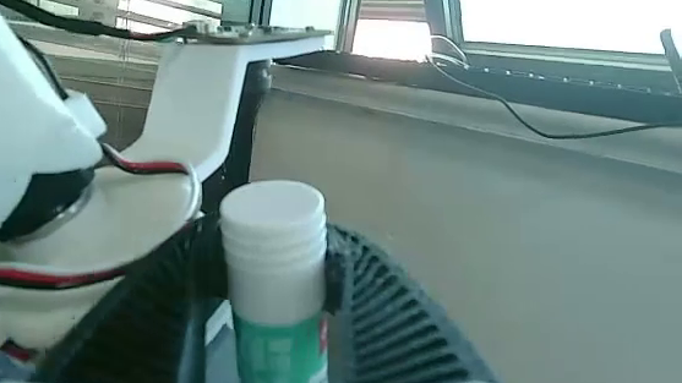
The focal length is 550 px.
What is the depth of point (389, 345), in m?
0.088
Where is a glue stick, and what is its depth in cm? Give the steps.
Position in the image: (272, 218)
Edge pixels: (231, 300), (324, 298)
Size in the image = √((324 - 231)² + (300 - 298)²) = 93 px
Physical size ≈ 2.0 cm
Distance = focal length × physical size / size in the image = 550 × 2.0 / 93 = 11.8 cm
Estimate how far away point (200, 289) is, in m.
0.104
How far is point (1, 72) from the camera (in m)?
0.114
